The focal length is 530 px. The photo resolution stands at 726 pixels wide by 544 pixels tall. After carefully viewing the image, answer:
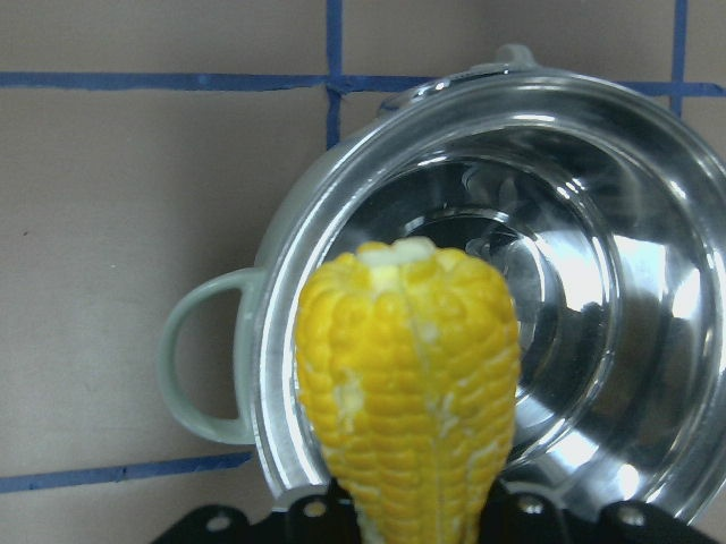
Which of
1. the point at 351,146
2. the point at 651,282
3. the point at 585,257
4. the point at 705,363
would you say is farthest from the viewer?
the point at 585,257

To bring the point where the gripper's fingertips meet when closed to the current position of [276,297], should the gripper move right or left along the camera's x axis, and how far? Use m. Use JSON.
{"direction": "left", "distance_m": 0.046}

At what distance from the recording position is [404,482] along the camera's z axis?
0.106 meters

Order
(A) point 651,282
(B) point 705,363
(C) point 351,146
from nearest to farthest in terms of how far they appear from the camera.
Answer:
(C) point 351,146 → (B) point 705,363 → (A) point 651,282

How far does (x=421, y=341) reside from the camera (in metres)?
0.099

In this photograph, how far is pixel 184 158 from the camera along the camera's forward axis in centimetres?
31.3

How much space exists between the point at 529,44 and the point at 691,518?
11.24 inches

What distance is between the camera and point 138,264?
316mm

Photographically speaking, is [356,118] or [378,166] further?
[356,118]

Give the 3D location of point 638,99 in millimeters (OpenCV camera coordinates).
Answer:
(113, -73, 218)

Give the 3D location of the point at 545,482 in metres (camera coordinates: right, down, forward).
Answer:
(0.042, 0.049, 0.124)

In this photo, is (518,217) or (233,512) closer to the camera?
(233,512)

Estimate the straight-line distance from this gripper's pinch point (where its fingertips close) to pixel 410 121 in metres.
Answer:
0.124

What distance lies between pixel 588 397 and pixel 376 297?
0.839 feet

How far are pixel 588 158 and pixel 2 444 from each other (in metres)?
0.369

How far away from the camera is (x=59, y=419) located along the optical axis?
0.319m

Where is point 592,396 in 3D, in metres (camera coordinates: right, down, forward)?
(0.134, 0.072, 0.310)

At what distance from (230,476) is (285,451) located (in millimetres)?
162

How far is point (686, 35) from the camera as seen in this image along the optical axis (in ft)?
1.180

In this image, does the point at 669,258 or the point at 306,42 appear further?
the point at 306,42

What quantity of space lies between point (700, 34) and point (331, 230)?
0.327m

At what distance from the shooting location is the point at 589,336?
0.319 m

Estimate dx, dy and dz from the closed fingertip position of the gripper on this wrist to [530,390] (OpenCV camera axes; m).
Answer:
(0.091, 0.016, 0.170)

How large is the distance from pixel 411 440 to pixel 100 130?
0.927 ft

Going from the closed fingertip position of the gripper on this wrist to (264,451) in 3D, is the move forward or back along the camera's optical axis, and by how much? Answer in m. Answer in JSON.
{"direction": "forward", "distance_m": 0.043}

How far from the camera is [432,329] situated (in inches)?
3.93

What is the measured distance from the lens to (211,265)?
324 mm
